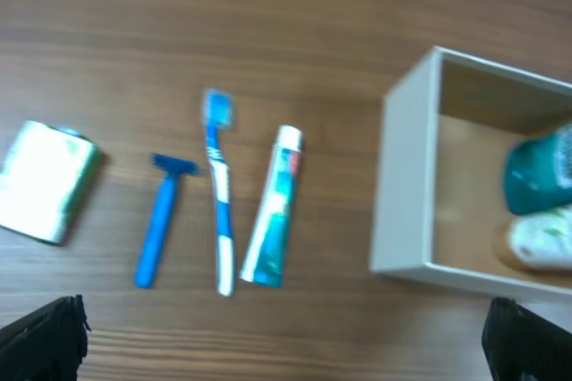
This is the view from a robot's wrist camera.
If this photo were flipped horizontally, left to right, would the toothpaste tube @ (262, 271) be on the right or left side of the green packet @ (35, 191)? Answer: left
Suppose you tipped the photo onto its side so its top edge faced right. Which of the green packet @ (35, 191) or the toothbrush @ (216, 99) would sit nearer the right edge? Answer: the toothbrush
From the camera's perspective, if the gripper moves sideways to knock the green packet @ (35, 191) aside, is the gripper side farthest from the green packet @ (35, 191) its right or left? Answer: right
